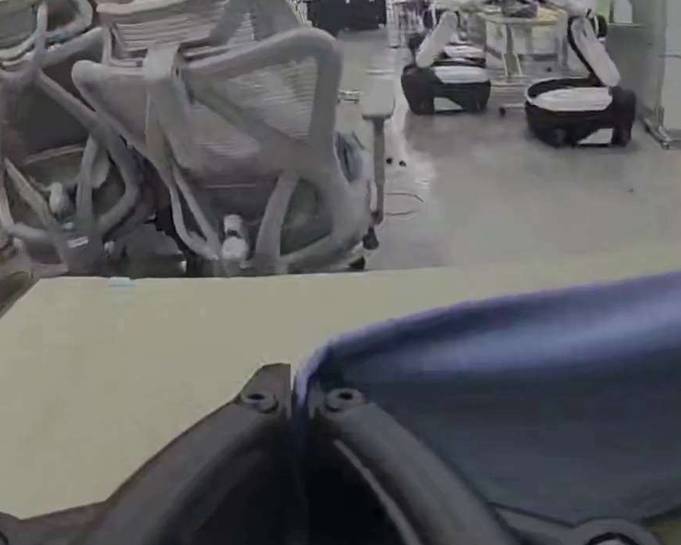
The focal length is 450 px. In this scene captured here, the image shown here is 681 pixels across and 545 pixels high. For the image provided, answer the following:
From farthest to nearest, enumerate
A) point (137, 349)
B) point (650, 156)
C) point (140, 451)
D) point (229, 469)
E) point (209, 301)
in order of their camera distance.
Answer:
point (650, 156), point (209, 301), point (137, 349), point (140, 451), point (229, 469)

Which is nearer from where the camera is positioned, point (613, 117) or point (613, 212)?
point (613, 212)

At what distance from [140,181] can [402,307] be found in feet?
3.015

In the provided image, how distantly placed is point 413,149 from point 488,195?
758mm

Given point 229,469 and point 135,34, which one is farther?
point 135,34

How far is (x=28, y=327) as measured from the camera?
76.2 centimetres

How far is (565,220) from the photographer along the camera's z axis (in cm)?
182.2

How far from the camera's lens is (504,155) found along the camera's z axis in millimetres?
2477

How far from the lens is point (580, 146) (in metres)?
2.464

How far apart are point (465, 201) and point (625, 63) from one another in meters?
1.989

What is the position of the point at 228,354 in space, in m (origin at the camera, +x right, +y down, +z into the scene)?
(-0.177, 0.137, 0.708)

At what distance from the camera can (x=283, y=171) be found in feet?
2.823

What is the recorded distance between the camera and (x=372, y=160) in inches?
47.17

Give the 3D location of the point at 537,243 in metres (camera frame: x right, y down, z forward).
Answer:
(0.796, -0.089, 1.711)

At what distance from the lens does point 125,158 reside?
1.172 m

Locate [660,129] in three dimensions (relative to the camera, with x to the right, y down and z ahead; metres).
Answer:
(2.157, -0.817, 2.406)

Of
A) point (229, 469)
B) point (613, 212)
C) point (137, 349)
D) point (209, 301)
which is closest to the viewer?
point (229, 469)

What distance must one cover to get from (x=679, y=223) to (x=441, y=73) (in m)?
2.084

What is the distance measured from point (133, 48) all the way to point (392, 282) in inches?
24.37

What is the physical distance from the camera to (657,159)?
220.6cm

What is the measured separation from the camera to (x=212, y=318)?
2.570 ft

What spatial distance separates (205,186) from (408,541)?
913 millimetres

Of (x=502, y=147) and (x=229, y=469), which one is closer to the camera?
(x=229, y=469)
